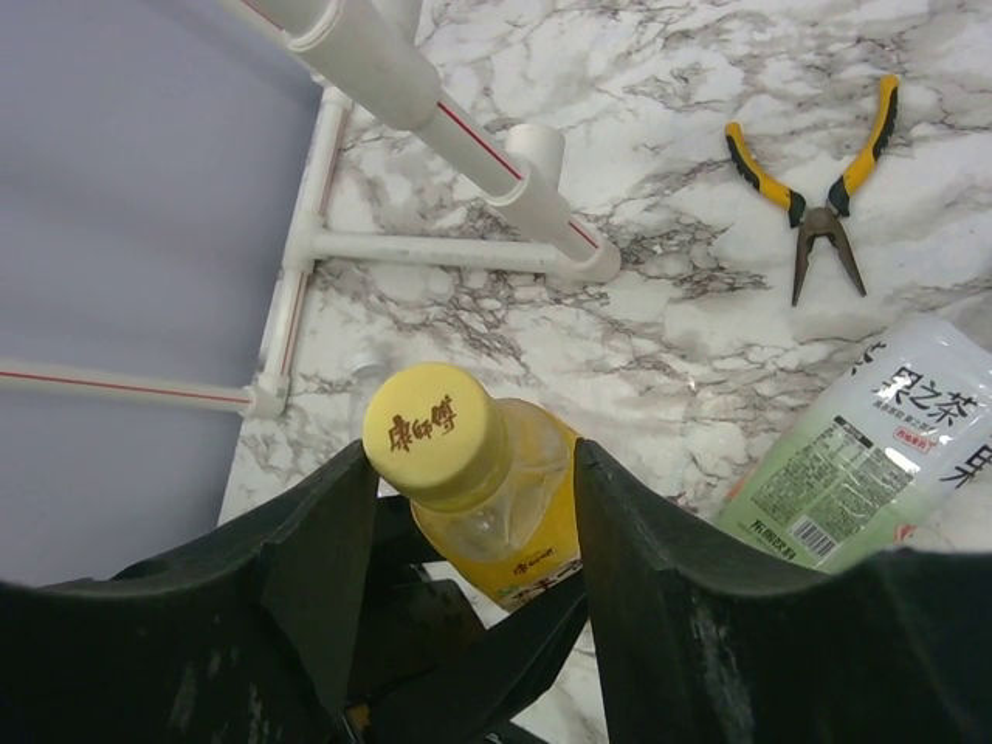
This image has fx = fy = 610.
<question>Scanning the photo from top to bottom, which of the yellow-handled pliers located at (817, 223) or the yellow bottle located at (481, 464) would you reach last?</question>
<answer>the yellow bottle</answer>
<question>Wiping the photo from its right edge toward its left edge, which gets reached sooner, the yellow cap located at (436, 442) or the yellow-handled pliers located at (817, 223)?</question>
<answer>the yellow-handled pliers</answer>
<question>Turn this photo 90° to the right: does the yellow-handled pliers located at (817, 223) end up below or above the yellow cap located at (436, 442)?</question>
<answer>below</answer>
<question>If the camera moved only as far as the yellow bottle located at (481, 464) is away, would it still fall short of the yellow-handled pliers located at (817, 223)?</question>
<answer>yes</answer>
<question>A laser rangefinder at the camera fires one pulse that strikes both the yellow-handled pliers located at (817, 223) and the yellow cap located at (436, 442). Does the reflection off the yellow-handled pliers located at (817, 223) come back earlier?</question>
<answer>no</answer>
